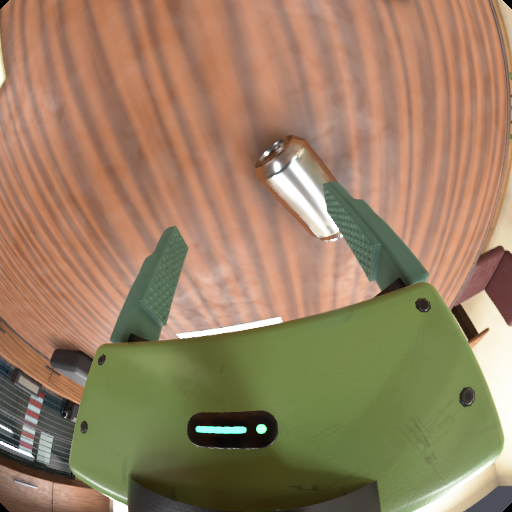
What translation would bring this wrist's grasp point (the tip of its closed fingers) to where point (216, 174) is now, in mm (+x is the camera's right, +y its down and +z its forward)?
(-44, -72, 100)

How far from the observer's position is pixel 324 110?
0.644ft

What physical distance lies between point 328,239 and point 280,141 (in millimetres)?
126

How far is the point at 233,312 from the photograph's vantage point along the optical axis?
1.355 feet

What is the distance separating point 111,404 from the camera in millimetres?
39

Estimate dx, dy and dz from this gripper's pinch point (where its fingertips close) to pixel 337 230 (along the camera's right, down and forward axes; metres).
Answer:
(0.094, -0.001, 0.080)

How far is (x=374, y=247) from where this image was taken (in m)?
0.076

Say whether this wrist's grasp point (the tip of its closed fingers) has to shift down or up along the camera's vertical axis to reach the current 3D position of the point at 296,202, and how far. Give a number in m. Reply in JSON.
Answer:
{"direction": "up", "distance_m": 0.027}

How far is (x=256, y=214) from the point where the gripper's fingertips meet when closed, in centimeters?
14.0

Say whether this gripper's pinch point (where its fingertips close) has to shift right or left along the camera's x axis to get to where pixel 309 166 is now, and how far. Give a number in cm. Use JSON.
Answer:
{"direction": "right", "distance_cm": 5.3}

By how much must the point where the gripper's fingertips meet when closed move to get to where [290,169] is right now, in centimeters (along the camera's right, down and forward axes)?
(3.5, -5.1, 3.6)

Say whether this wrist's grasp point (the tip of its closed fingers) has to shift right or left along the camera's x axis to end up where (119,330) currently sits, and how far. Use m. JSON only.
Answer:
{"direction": "left", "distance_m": 0.057}

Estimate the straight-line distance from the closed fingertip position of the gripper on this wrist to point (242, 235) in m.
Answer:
0.158

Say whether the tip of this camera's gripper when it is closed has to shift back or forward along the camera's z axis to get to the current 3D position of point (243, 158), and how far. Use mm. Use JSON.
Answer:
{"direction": "forward", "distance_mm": 89}

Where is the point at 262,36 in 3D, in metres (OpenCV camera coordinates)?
(0.007, -0.231, 0.140)

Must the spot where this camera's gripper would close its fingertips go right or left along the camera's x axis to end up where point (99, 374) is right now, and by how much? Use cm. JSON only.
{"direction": "left", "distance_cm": 4.6}

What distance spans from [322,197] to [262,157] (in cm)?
8.1

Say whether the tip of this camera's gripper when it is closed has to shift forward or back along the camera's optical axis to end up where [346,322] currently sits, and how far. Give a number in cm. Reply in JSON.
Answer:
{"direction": "back", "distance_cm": 10.0}

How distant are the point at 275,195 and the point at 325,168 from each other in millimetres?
59

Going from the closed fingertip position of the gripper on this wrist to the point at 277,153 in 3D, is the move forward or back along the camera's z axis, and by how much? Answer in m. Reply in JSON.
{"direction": "forward", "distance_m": 0.051}
